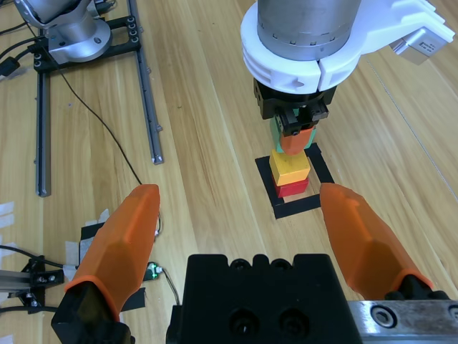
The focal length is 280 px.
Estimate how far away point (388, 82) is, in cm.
48.6
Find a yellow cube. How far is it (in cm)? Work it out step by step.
Position in the image: (290, 168)
Edge pixels: (271, 169), (307, 160)
Apparent span = √((307 - 271)² + (169 - 160)²) = 37 px
Actual span ≈ 4.6 cm
Depth = focal length × actual span / apparent span = 280 × 4.6 / 37 = 34.8 cm
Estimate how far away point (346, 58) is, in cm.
18.9
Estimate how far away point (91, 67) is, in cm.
54.9
